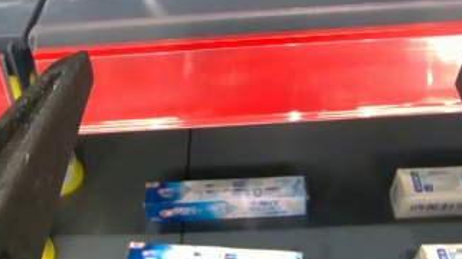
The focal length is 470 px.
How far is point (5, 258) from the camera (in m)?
0.080
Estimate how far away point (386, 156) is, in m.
0.660
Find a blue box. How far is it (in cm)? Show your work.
Position in the image: (223, 199)
Endpoints: (144, 202), (305, 195)
Size in the image = √((305 - 144)² + (202 - 195)²) = 161 px
True size ≈ 20.8 cm
Depth = focal length · true size / size in the image = 470 · 20.8 / 161 = 60.7 cm
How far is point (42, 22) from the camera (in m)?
0.216
